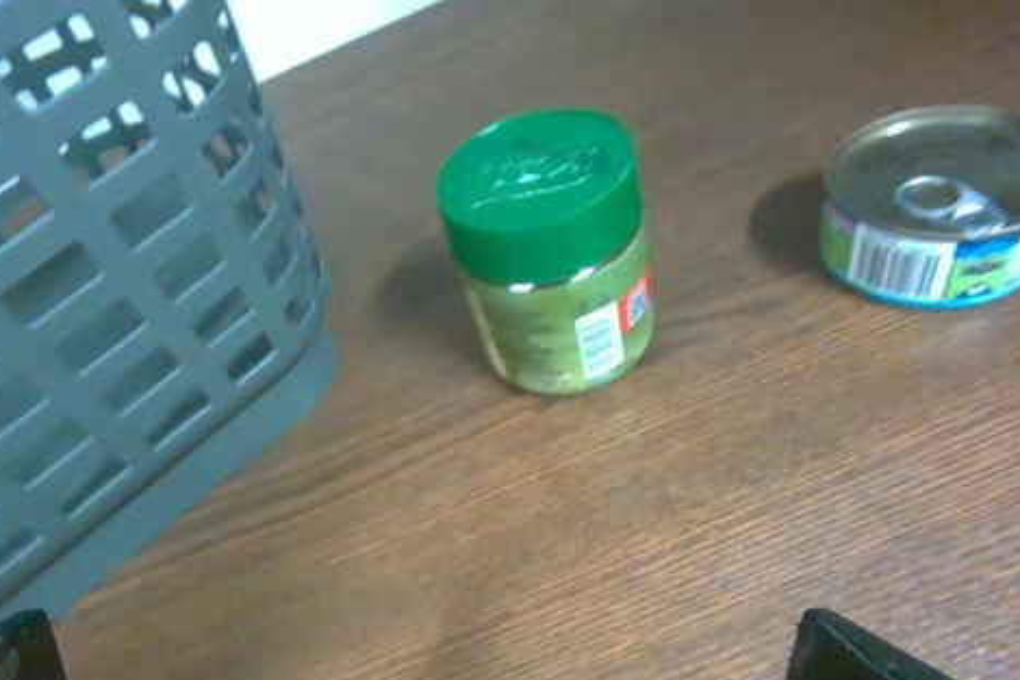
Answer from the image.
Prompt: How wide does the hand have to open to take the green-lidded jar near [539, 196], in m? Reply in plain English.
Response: Side to side, the width of the green-lidded jar near [539, 196] is about 0.061 m.

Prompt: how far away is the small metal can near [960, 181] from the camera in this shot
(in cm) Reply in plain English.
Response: The range from the camera to the small metal can near [960, 181] is 24.2 cm.

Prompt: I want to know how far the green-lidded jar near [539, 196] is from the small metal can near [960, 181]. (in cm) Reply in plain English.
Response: The direct distance between the green-lidded jar near [539, 196] and the small metal can near [960, 181] works out to 15.2 cm.

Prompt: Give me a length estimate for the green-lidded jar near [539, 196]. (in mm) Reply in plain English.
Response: From one end to the other, the green-lidded jar near [539, 196] is roughly 100 mm.

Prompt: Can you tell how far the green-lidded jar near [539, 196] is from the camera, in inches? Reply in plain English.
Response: The distance from the camera to the green-lidded jar near [539, 196] is 8.7 in.

